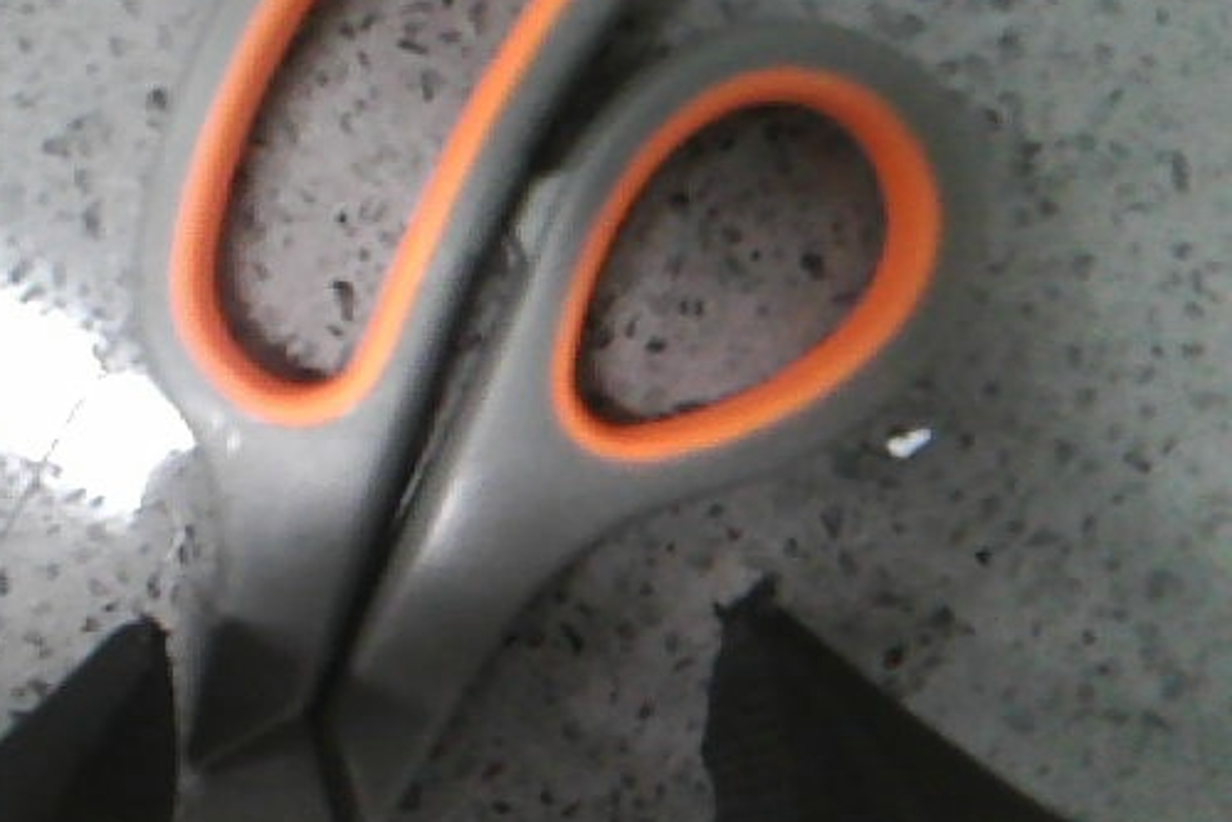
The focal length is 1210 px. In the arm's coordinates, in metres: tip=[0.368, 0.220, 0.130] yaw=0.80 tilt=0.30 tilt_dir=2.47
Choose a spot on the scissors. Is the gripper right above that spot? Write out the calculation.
Scissors: pixel (378, 571)
Going straight down, the gripper lands at: (459, 684)
Offset right in the image ≈ -0.008 m
Offset up in the image ≈ 0.011 m
Image right, in the arm's axes = (cos(yaw), sin(yaw)) = (cos(0.80), sin(0.80)) = (0.697, 0.717)
Image up, in the arm's axes = (-sin(yaw), cos(yaw)) = (-0.717, 0.697)
Move = offset right × image right + offset up × image up = -0.008 × (0.697, 0.717) + 0.011 × (-0.717, 0.697) = (-0.013, 0.002) m
New position = tip + move = (0.368, 0.220) + (-0.013, 0.002) = (0.355, 0.222) m
Length of the move = √((-0.013)² + 0.002²) = 0.013 m
Lined up (within 0.02 m)? 0.013 < 0.02, so yes
